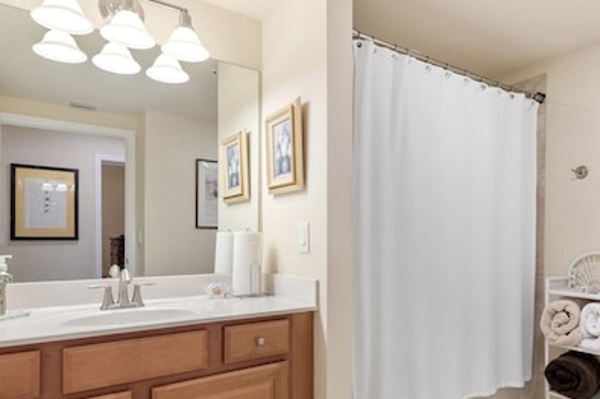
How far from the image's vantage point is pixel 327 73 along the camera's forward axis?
173 cm

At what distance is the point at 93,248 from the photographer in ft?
6.28

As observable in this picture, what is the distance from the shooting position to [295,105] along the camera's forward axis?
189cm

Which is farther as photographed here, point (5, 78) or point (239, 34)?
point (239, 34)

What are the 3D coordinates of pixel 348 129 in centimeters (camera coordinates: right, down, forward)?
(21, -28, 175)

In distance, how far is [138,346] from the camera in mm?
1376

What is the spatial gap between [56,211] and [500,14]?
7.26 feet

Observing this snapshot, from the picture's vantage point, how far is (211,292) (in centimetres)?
198

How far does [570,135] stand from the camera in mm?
2404

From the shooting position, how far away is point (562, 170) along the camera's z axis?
96.0 inches

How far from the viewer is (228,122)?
221 cm

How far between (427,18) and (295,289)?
1.50m

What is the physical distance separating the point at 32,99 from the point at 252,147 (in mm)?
894

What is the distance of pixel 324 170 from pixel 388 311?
71 centimetres

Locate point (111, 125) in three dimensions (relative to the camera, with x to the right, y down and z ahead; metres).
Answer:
(-0.80, -0.31, 2.02)

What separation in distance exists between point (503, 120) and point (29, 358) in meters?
2.38

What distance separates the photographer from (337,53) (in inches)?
69.1

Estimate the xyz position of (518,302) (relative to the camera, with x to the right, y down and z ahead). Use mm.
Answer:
(1280, 601, 2317)

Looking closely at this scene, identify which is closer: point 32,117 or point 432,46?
point 32,117

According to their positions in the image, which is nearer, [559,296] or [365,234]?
[365,234]

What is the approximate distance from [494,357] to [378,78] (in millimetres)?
1606
